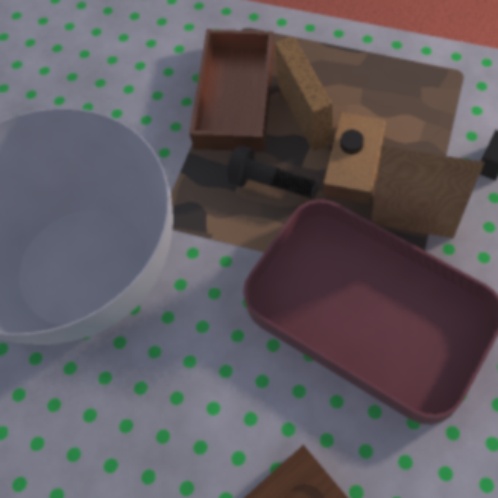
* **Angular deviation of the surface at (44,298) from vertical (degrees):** 90 degrees
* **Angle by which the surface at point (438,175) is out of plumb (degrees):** 0 degrees
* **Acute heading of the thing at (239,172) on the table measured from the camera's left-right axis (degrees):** 22 degrees
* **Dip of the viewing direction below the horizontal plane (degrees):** 64 degrees
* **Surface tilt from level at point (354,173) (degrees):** 0 degrees
